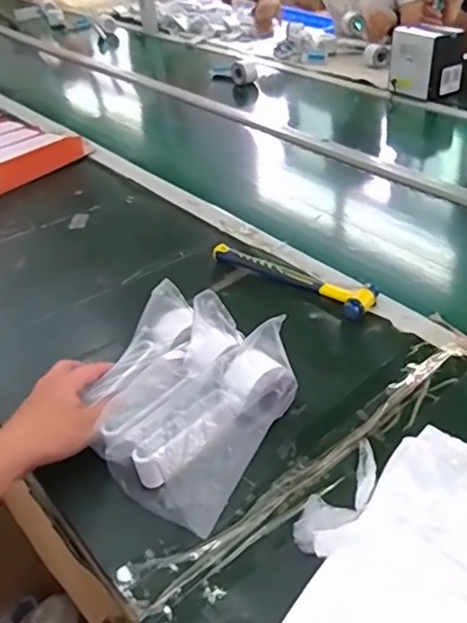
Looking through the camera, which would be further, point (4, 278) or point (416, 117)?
point (416, 117)

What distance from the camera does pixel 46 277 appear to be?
0.83 meters

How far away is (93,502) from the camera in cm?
54.2

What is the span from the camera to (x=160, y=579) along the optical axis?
1.534 feet

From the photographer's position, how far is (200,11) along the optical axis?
2.07m

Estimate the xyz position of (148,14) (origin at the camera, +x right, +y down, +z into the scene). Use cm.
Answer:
(-29.8, -107.5, 211.5)

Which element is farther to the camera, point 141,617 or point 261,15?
point 261,15

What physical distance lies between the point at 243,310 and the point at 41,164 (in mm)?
571

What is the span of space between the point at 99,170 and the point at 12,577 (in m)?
0.74

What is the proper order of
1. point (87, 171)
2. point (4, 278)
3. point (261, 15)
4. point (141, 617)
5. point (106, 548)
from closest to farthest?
point (141, 617), point (106, 548), point (4, 278), point (87, 171), point (261, 15)

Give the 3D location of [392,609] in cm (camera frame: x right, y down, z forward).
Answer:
(10.7, 19.8, 38.0)

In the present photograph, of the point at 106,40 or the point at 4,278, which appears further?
the point at 106,40

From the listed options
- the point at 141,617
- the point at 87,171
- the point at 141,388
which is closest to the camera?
the point at 141,617

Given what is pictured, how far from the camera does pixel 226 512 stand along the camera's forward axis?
0.50m

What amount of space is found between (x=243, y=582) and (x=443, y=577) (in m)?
0.15

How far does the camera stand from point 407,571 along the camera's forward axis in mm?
397

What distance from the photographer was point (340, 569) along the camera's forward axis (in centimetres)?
40.3

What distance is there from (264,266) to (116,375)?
27.1cm

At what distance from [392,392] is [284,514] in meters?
0.18

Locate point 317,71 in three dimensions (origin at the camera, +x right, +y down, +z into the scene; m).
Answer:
(0.241, -0.677, 1.600)

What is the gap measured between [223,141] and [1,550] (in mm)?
1337

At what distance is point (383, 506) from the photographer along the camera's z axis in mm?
434

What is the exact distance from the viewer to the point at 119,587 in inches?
18.30
